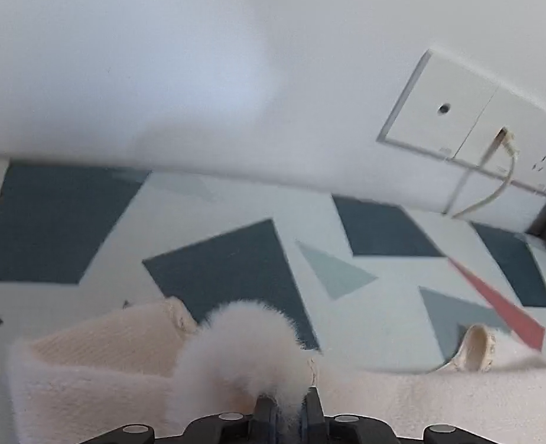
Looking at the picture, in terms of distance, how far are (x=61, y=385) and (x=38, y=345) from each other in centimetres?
3.9

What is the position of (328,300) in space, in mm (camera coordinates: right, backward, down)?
(37, -294, 52)

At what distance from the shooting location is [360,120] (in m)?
0.36

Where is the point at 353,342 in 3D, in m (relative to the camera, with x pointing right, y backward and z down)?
(0.051, -0.272, 0.077)

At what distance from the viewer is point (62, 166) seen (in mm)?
305

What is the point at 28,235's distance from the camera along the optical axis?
24.7 cm

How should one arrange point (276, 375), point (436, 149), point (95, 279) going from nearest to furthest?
point (276, 375) < point (95, 279) < point (436, 149)

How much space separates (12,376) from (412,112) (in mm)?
349

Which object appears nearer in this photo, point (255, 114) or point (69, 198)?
point (69, 198)

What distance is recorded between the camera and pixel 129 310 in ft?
0.74

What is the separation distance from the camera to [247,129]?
0.34m

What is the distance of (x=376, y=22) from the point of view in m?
0.30

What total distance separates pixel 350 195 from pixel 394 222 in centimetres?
4.8

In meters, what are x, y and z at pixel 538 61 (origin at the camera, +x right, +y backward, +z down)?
(0.249, -0.350, -0.166)

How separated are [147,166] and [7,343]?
0.603ft

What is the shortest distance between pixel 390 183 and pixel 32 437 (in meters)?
0.36

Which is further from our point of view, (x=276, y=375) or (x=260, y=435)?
(x=276, y=375)

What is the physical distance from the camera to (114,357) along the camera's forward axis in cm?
19.8

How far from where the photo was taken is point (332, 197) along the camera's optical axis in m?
0.39

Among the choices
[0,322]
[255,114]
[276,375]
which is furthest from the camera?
[255,114]

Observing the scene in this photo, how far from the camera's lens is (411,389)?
0.738ft

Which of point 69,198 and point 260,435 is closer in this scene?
point 260,435

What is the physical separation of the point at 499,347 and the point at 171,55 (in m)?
0.32
